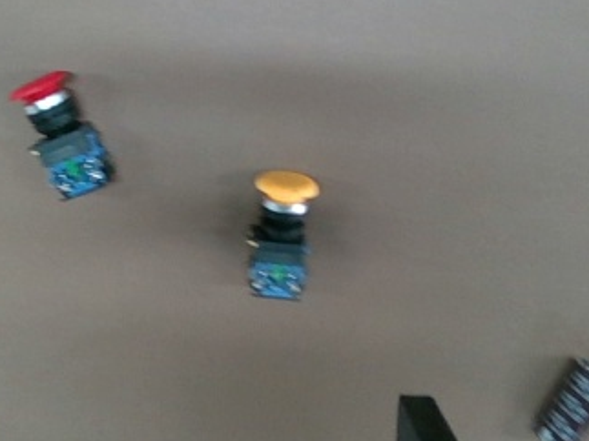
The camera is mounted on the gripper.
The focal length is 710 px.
Q1. If you use the yellow button seen at x=289, y=188 as a reference, is the red-capped button seen at x=50, y=84 on the left or the right in the photo?
(a) right (b) left
A1. (b) left

Q2. Which way does the red-capped button seen at x=50, y=84 have to go in the picture to reach the yellow button seen at x=289, y=188? Up or down?
(a) down (b) up
A2. (a) down

